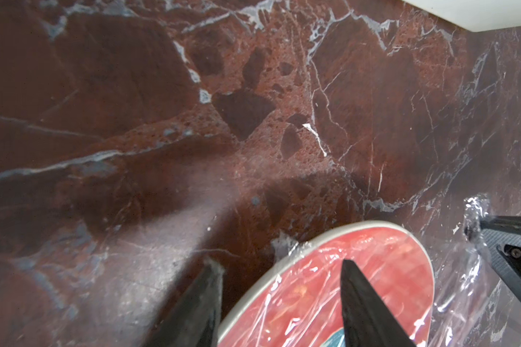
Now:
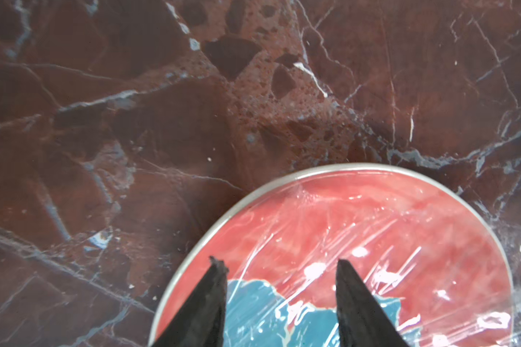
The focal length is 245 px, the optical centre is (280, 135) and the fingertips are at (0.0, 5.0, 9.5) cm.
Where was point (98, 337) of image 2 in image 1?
out of view
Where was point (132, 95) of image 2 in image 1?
[112, 157]
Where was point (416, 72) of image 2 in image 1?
[388, 135]
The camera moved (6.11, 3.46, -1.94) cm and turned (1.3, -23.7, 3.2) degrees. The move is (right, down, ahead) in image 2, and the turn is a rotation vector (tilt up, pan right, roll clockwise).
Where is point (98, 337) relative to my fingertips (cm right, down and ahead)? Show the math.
Match in image 1: out of view, so can't triangulate
Depth by eye ≈ 15.0 cm
Right of the camera ≈ -11.2 cm
Down from the camera ≈ 11.6 cm
From the fingertips = (right, down, depth) - fingertips = (-11.2, 11.6, 15.0) - (0.0, 5.0, 9.5) = (-11.2, 6.6, 5.5) cm
Between the fingers? no
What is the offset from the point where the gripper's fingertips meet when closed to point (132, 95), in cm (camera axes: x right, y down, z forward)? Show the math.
Match in image 1: (112, 157)
Lens distortion: small
Without the rotation = (112, 157) rotated by (-1.3, 23.7, -3.2) degrees = (235, 164)
Disparity in x = 235 - 132 = 103 px
Pixels from centre = 235 - 280 = -45 px
Depth = (focal length × move right - pixels from centre × move ahead) / disparity = (245 × 6.11 - (-45) × (-1.94)) / 103 = (1496.95 - 87.3) / 103 = 1409.65 / 103 = 13.7 cm
Right of the camera = (x - centre x) × depth / focal length = (132 - 280) × 13.7 / 245 = -8.3 cm
Down from the camera = (y - centre y) × depth / focal length = (95 - 135) × 13.7 / 245 = -2.2 cm
From the fingertips = (right, down, depth) - fingertips = (-8.3, -2.2, 13.7) - (0.0, 5.0, 9.5) = (-8.3, -7.2, 4.2) cm
Between the fingers? no
